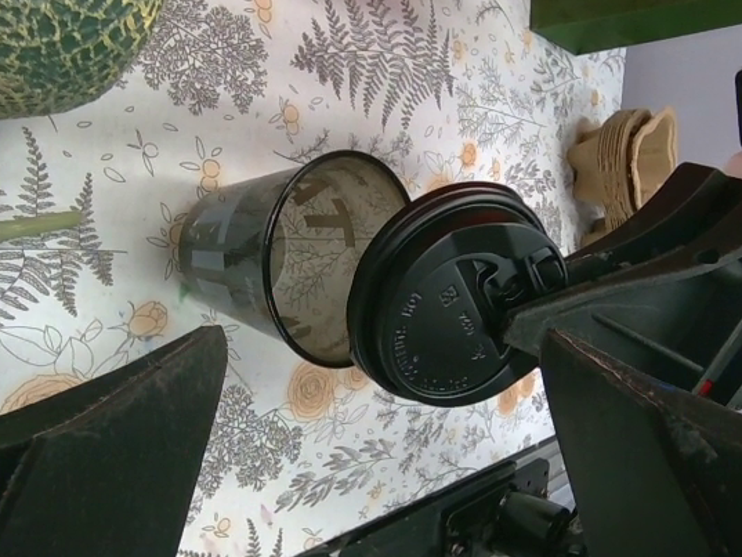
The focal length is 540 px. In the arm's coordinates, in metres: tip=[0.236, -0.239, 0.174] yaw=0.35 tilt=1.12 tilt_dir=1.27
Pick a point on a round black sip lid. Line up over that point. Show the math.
Round black sip lid: at (464, 256)
Spot straight below the gripper: (121, 297)
Gap right in the picture: about 0.047 m
Gap up in the picture: about 0.022 m
Picture right, in the arm's axes = (cos(yaw), sin(yaw)) = (cos(0.35), sin(0.35)) = (0.939, 0.343)
Picture up, in the arm's axes = (-sin(yaw), cos(yaw)) = (-0.343, 0.939)
Move = gap right * picture right + gap up * picture up = 0.047 * (0.939, 0.343) + 0.022 * (-0.343, 0.939) = (0.037, 0.037) m
New position = tip + move = (0.236, -0.239) + (0.037, 0.037) = (0.273, -0.202) m
Distance to move = sqrt(0.037^2 + 0.037^2) = 0.052 m
Lined up before moving (within 0.02 m)? 0.052 >= 0.02, so no
